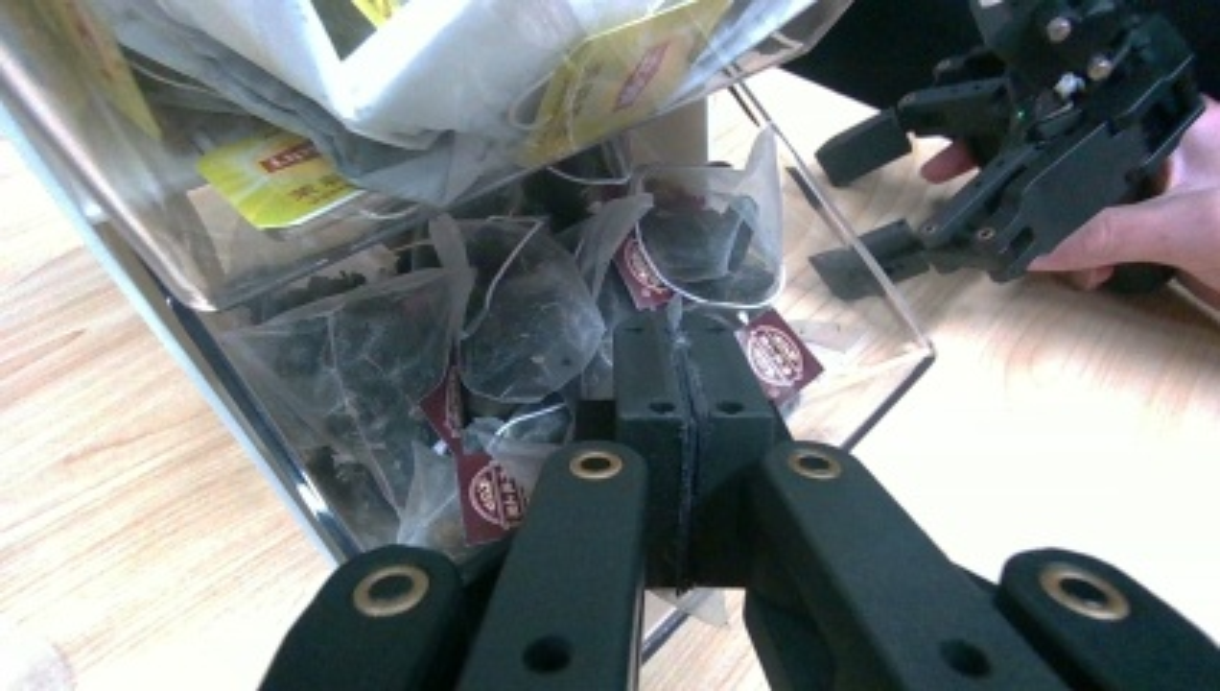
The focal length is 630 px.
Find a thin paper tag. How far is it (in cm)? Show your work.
Location: (786, 367)
Endpoints: (753, 320), (798, 387)
Size in the image = sqrt((798 - 753)^2 + (387 - 320)^2) = 81 px
Actual size ≈ 1.9 cm
Depth = focal length * actual size / size in the image = 630 * 1.9 / 81 = 14.8 cm
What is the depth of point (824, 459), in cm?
7.6
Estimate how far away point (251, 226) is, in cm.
8.2
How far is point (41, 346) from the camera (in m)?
0.233
